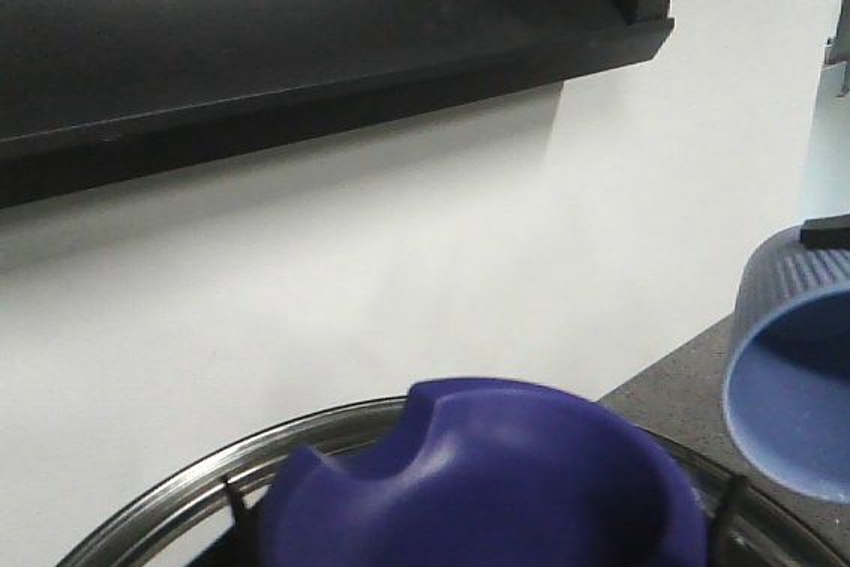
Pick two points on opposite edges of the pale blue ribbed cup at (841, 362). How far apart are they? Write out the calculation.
Actual span ≈ 8.9 cm
Opposite edges: (841, 251), (841, 501)
Span in the image = 501 − 251 = 250 px
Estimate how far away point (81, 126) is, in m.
0.24
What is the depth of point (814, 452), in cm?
27.3
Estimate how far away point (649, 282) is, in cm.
65.1
